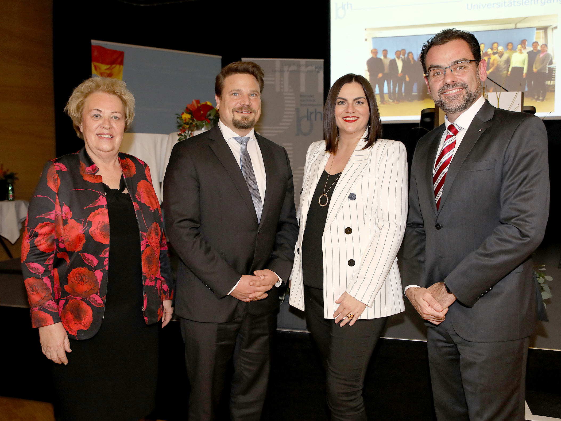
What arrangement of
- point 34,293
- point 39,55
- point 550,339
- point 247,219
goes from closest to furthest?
point 34,293
point 247,219
point 550,339
point 39,55

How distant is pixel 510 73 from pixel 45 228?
536 centimetres

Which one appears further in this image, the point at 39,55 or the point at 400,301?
the point at 39,55

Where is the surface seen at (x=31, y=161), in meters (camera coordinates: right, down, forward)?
(-4.08, -0.80, 6.65)

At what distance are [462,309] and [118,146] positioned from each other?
1.68 m

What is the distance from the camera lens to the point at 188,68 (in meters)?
7.03

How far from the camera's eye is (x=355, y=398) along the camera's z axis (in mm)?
1830

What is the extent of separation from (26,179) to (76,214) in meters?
5.93

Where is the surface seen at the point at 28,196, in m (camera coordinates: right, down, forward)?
(-4.13, -0.23, 6.65)

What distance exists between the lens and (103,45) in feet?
21.2

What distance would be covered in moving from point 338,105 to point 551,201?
539 centimetres

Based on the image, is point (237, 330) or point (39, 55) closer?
point (237, 330)

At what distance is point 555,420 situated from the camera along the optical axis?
7.00 ft

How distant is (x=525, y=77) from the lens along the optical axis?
4.94m

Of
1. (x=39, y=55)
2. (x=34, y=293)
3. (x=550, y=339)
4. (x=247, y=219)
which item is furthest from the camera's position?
(x=39, y=55)

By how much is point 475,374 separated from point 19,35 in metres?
7.61

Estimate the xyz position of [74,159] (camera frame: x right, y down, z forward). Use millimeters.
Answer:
(-922, -229, 1815)

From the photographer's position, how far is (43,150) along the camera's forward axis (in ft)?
22.3

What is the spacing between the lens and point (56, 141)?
6.93 metres

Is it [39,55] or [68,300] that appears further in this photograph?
[39,55]

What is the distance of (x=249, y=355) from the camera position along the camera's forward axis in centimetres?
204

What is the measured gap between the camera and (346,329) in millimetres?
1831

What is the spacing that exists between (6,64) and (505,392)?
753cm
